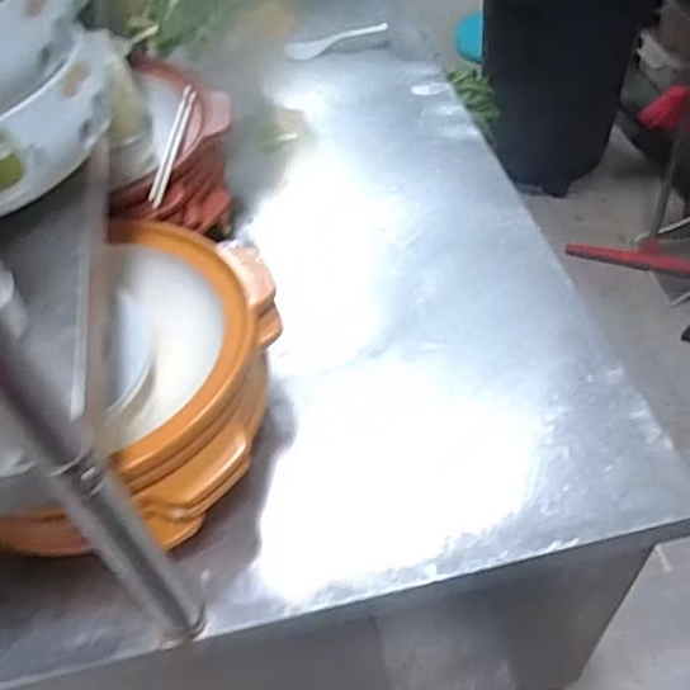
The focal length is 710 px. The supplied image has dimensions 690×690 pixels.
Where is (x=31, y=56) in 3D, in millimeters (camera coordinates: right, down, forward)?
(-226, -208, 509)

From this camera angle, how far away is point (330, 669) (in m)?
1.37

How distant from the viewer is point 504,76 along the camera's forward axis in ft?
6.86

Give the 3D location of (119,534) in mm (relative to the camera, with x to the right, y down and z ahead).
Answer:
(-161, 135, 506)

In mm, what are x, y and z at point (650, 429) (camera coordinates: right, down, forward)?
(322, 89, 747)

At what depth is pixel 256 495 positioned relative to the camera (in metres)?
0.76

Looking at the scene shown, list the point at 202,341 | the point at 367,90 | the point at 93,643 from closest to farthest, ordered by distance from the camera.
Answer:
the point at 93,643
the point at 202,341
the point at 367,90

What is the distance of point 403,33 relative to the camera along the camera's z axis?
54.50 inches

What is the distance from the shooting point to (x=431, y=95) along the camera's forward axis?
122.0cm

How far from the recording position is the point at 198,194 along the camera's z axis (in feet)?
3.13

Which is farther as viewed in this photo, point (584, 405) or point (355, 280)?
point (355, 280)

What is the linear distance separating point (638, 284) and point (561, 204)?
15.64 inches

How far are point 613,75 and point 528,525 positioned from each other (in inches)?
70.37

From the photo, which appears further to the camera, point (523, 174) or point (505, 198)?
point (523, 174)

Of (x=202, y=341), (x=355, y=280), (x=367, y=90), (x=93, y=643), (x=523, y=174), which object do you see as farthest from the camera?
(x=523, y=174)

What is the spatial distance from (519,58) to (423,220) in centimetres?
126.5

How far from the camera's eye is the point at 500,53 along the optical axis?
2050 millimetres

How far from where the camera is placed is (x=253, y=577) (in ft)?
2.24

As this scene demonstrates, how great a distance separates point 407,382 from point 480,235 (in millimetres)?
265

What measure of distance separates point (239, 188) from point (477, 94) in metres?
0.71

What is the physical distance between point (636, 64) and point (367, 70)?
142.7 centimetres

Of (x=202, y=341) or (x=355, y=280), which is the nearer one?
(x=202, y=341)

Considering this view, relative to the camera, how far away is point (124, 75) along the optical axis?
79.1cm
